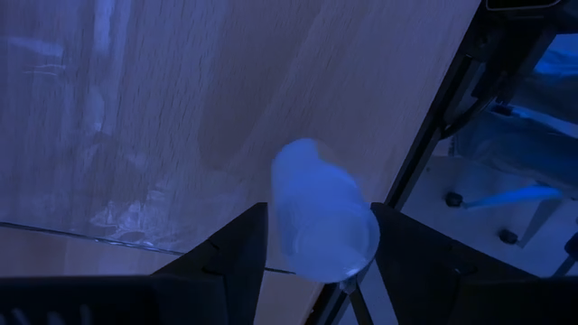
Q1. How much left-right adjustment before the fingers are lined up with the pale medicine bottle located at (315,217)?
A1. 0.1 inches left.

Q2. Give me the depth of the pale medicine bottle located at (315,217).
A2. I'd estimate 3.6 inches.

